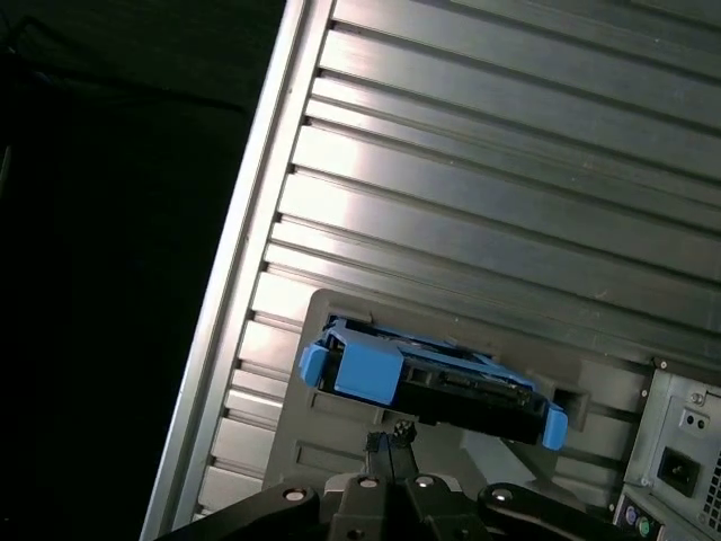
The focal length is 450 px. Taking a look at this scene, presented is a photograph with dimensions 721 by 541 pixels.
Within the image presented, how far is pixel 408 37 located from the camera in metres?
0.348

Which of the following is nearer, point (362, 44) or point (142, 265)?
point (362, 44)

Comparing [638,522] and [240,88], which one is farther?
[240,88]

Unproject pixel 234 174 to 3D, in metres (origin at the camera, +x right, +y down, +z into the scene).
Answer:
(-0.314, -0.253, 1.111)

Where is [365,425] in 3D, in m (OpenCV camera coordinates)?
(0.004, 0.114, 0.337)

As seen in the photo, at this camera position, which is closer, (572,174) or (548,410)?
(548,410)

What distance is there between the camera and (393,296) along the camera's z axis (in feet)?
1.146

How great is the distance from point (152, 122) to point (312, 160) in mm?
942

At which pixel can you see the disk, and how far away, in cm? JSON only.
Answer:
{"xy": [433, 382], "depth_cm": 19.5}

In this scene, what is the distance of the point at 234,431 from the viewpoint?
0.346 metres

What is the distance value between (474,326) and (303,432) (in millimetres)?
155

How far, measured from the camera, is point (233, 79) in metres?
1.097

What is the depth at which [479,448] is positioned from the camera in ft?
1.026

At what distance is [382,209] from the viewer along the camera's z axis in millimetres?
349

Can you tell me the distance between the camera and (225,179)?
1.106 metres

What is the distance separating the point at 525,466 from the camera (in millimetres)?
239

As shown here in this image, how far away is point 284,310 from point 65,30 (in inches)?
47.59

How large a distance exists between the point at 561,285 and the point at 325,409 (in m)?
0.207
